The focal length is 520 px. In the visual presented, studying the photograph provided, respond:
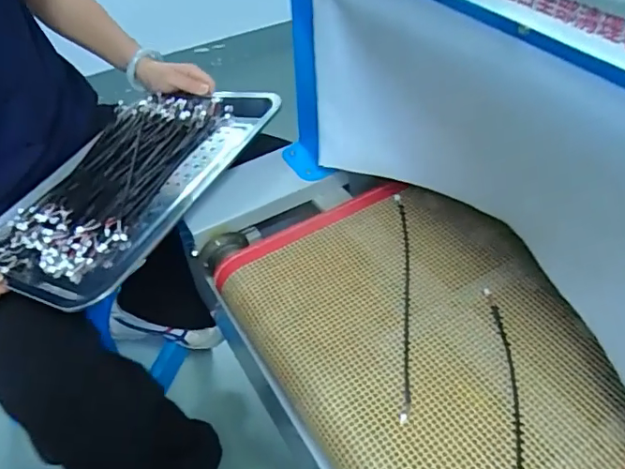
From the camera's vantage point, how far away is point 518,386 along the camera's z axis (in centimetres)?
46.6

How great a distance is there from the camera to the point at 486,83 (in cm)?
41.7

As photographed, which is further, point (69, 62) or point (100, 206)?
point (69, 62)

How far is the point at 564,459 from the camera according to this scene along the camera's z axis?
0.42m

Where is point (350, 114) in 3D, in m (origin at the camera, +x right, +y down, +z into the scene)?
(0.043, -0.135, 0.592)

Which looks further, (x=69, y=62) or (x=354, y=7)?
(x=69, y=62)

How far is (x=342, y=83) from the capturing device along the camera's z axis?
1.904ft

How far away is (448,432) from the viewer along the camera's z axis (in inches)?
17.22

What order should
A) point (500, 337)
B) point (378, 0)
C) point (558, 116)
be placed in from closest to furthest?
point (558, 116), point (378, 0), point (500, 337)

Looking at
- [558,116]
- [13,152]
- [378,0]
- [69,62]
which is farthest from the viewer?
[69,62]

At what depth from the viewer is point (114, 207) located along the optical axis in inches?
24.69

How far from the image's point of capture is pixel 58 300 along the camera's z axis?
0.51m

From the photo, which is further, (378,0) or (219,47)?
(219,47)

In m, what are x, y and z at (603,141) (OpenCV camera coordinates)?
(0.190, -0.061, 0.353)

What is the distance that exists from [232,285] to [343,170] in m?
0.19

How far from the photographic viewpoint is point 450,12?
0.38 metres

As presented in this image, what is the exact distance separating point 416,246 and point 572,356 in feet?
0.60

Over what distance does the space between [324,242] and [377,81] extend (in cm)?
18.0

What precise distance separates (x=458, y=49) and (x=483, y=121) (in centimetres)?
7.6

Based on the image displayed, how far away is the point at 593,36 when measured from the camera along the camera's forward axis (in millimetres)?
293

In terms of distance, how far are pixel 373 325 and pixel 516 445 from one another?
0.517 feet

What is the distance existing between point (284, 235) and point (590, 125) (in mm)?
326

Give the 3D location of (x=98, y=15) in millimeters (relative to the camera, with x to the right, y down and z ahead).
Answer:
(-367, -375, 876)
